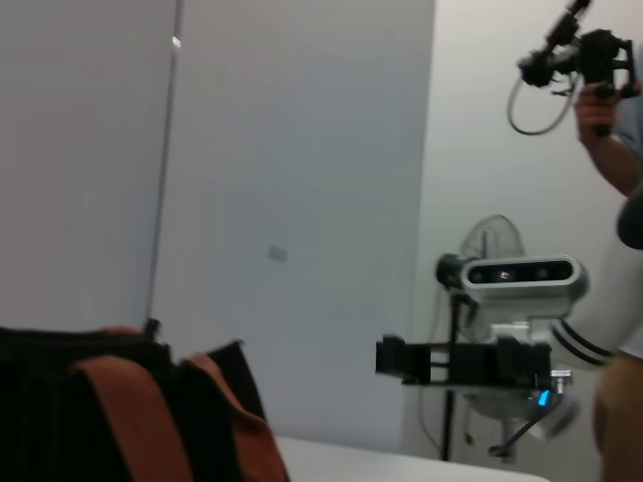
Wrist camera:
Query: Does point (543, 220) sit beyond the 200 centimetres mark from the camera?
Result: yes
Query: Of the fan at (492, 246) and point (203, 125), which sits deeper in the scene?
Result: fan at (492, 246)
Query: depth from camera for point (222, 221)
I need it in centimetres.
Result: 93.1
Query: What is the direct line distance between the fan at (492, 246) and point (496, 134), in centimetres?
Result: 50.1
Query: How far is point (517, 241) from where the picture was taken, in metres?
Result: 2.660
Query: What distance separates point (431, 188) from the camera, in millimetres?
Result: 2787
